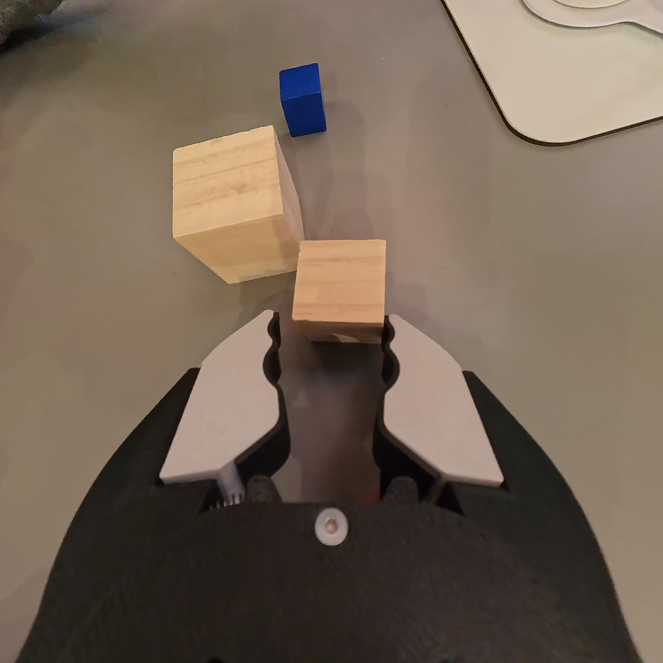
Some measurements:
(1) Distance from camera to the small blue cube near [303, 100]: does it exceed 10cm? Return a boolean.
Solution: true
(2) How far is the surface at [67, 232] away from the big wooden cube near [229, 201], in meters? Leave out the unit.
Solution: 0.162
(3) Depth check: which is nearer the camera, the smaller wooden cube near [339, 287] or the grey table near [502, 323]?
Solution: smaller wooden cube
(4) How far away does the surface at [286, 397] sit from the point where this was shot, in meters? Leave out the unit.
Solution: 0.149
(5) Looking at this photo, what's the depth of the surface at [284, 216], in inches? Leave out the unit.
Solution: 4.8
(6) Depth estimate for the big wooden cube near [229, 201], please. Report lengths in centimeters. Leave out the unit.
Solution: 12.4
